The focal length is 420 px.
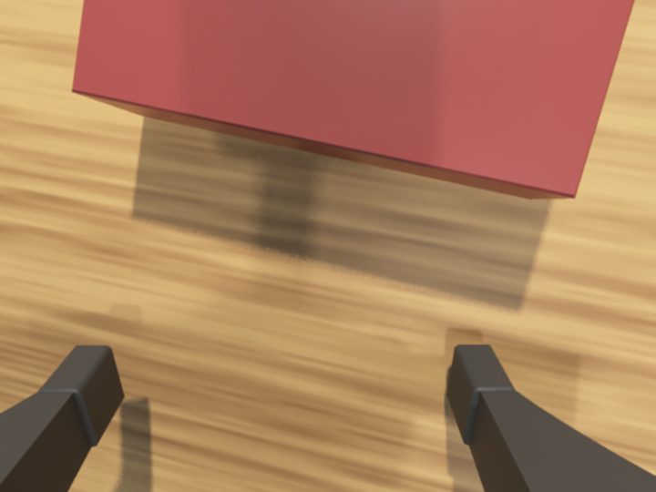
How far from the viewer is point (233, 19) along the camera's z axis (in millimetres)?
85

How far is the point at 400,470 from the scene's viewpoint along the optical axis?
0.119m

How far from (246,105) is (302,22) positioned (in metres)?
0.020

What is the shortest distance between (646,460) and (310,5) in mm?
137

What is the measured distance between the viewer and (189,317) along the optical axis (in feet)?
0.406

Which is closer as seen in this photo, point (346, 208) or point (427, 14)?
point (427, 14)

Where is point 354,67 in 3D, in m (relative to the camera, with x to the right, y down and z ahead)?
(0.005, -0.035, 0.082)

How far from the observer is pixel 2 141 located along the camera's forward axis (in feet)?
0.416

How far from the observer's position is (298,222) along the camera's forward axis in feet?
0.380

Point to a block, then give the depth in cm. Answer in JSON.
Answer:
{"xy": [372, 79], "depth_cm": 8.2}

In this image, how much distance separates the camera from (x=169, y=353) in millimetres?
126

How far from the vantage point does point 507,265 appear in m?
0.109

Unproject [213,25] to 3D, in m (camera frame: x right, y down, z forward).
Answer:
(-0.023, -0.045, 0.086)

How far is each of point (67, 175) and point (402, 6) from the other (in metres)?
0.105

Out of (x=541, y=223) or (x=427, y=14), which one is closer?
(x=427, y=14)

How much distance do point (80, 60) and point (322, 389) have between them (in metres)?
0.101

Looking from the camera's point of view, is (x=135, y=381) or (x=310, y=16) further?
(x=135, y=381)

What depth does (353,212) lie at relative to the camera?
11.3 centimetres
